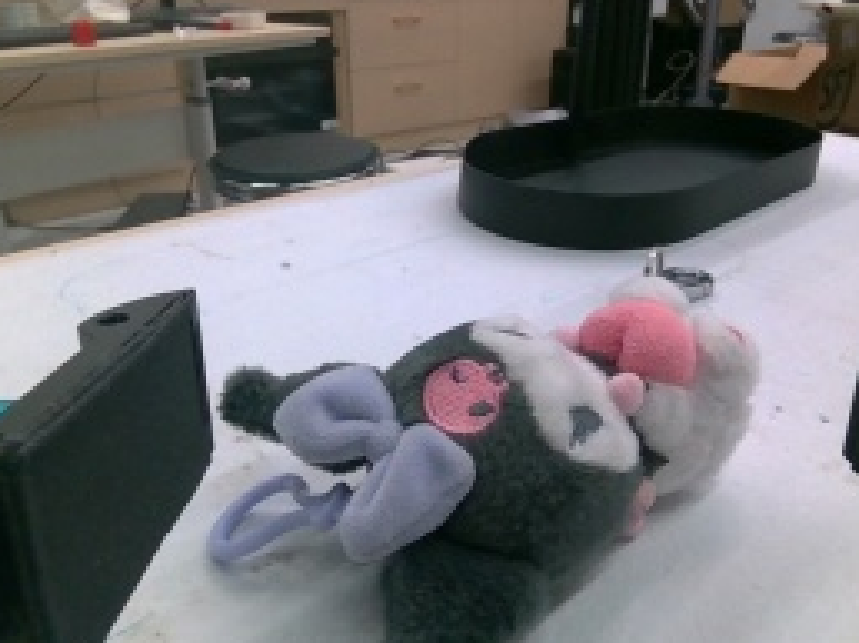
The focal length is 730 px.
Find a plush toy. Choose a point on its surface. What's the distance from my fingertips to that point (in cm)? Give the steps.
Where the fingertips would meet: pixel (518, 337), depth ~ 11.4 cm
Plush toy: pixel (484, 431), depth ~ 15.1 cm
Forward = object depth - fingertip depth = 15.1 - 11.4 = 3.7 cm
Right of the fingertips ~ -0.4 cm
Down from the fingertips ~ 2.2 cm
Total distance = sqrt(forward**2 + right**2 + down**2) = sqrt(3.7**2 + (-0.4)**2 + 2.2**2) = 4.3 cm
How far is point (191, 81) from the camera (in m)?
1.93
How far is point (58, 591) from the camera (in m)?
0.06
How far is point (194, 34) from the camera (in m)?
1.52
